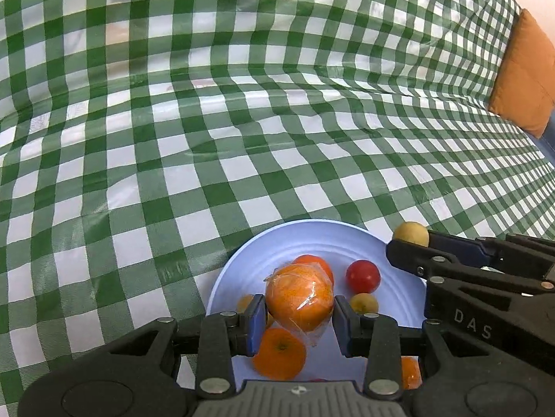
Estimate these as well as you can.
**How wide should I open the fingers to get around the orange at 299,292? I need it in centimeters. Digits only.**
3.4

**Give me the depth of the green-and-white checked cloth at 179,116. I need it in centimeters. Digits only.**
25.7

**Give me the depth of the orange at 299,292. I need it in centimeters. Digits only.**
12.6

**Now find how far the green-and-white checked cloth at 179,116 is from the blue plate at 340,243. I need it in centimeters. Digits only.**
21.8

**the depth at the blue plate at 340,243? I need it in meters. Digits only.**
0.214

